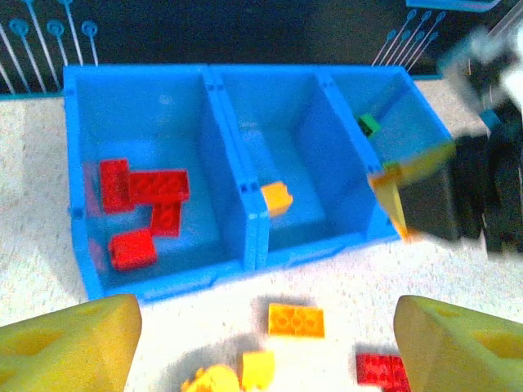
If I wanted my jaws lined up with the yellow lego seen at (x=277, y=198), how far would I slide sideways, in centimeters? Around 1.3 cm right.
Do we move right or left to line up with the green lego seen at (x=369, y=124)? From what I can see, right.
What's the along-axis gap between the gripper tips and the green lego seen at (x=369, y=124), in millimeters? 403 mm from the fingertips.
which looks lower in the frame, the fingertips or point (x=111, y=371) Point (x=111, y=371) is lower in the frame.
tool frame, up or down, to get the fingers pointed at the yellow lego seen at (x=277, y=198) Go down.
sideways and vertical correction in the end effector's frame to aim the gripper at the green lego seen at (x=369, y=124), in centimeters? Move the gripper 15.2 cm right and 4.7 cm down.
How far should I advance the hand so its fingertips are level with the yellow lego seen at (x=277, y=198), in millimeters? 289 mm more.
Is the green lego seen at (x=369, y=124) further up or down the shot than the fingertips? The green lego seen at (x=369, y=124) is further up in the shot.
